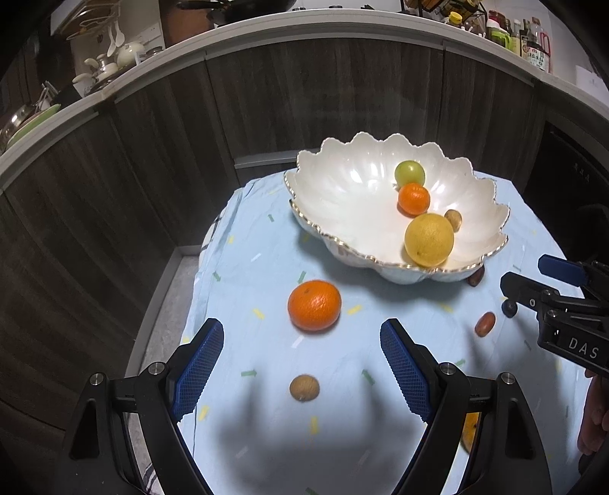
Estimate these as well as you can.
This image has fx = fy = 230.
Prompt: Compare the depth of the surface at (x=357, y=280) and the surface at (x=338, y=374). Which is farther?
Response: The surface at (x=357, y=280).

Prompt: How far away from the viewer does the surface at (x=312, y=63) sit?
Response: 403 millimetres.

Prompt: Need depth of the surface at (x=301, y=397) from the camera.
Response: 157 millimetres.

Prompt: In this picture, how far from the camera is the surface at (x=413, y=402)?
Response: 68 millimetres.

Prompt: I need to know which of the surface at (x=174, y=163) and the surface at (x=395, y=178) is farther from the camera.
Response: The surface at (x=174, y=163).

